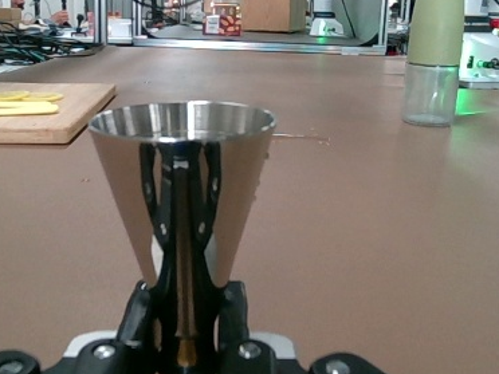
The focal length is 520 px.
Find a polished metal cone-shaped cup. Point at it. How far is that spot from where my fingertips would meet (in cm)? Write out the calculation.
Where the fingertips would meet: at (189, 312), depth ≈ 16.4 cm
Polished metal cone-shaped cup: at (183, 162), depth ≈ 11.9 cm
Ahead = object depth − fingertip depth = 11.9 − 16.4 = -4.5 cm
Right of the fingertips ≈ 0.2 cm
Down from the fingertips ≈ -5.1 cm
Distance = √(ahead² + right² + down²) = √((-4.5)² + 0.2² + (-5.1)²) = 6.8 cm
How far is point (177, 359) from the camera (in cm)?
13.6
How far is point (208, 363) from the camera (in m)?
0.137
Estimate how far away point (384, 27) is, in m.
2.436
